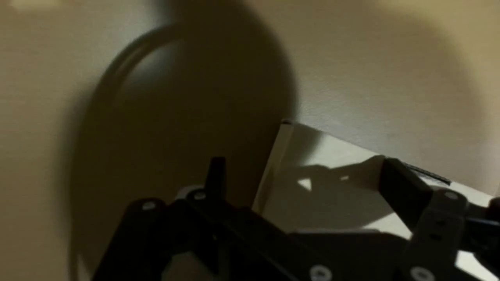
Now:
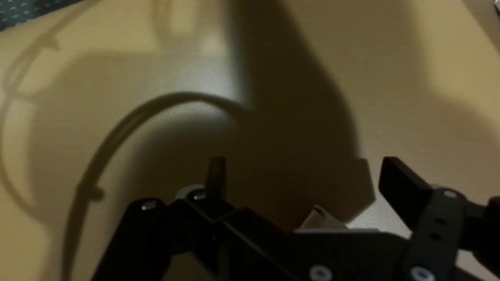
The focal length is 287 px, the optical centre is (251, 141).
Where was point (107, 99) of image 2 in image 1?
[45, 73]
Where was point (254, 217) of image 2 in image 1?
on the gripper
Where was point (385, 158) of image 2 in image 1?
on the gripper
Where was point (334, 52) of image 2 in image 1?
out of view
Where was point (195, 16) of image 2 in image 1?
out of view
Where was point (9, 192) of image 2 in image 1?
out of view
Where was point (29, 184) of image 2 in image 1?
out of view
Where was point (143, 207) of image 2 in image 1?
on the gripper
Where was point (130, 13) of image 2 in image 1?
out of view
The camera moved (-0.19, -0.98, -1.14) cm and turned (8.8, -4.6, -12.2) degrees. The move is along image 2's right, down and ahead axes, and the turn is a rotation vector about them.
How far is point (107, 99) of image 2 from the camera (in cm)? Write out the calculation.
Match in image 1: (45, 73)
Lens distortion: small
Without the rotation = (45, 73) rotated by (-8.8, 4.6, 12.2) degrees = (97, 84)
Disparity in y = 84 - 99 = -15 px
Pixels from centre = 84 - 141 = -57 px
Depth = (focal length * move down - pixels from centre * move ahead) / disparity = (287 * (-0.98) - (-57) * (-1.14)) / (-15) = (-281.26 - 64.98) / (-15) = -346.24 / (-15) = 23.1 cm
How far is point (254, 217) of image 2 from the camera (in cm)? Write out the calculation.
Match in image 1: it moves with the camera, so can't triangulate
Depth by eye ≈ 9.4 cm
